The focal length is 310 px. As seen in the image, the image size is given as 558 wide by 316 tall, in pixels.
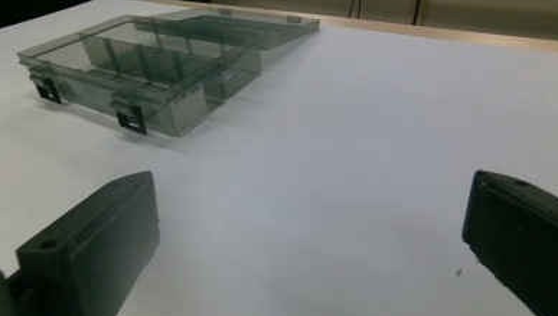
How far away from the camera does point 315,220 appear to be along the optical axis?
177 mm

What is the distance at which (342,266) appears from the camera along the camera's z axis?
0.15 m

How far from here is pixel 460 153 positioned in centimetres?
21.1

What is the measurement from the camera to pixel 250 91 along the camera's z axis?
0.29 metres

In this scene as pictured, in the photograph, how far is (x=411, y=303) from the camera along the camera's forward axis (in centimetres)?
13.8

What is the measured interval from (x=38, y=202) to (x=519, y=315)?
27.0 centimetres

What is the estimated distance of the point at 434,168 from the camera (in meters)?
0.20

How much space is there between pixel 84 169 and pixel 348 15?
4.897 ft

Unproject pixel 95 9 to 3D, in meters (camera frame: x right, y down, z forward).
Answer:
(-0.330, -0.268, 0.566)

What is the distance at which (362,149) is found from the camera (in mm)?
221

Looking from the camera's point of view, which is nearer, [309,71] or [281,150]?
[281,150]

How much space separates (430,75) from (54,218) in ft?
1.06

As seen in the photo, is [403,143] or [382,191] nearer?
[382,191]

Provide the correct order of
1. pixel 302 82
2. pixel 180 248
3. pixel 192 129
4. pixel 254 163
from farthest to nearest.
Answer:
pixel 302 82 > pixel 192 129 > pixel 254 163 > pixel 180 248

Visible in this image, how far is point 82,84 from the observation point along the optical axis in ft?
0.85

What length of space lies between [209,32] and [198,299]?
274 mm

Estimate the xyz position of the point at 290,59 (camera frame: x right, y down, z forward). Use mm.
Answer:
(13, -107, 342)

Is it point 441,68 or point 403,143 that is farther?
point 441,68

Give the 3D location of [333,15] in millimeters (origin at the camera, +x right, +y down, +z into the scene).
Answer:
(263, -684, 1502)

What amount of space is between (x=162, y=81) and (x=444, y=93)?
0.26 meters

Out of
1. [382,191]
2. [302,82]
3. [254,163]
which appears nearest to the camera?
[382,191]

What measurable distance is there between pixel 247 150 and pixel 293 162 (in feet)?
0.12

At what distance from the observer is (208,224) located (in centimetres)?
17.9
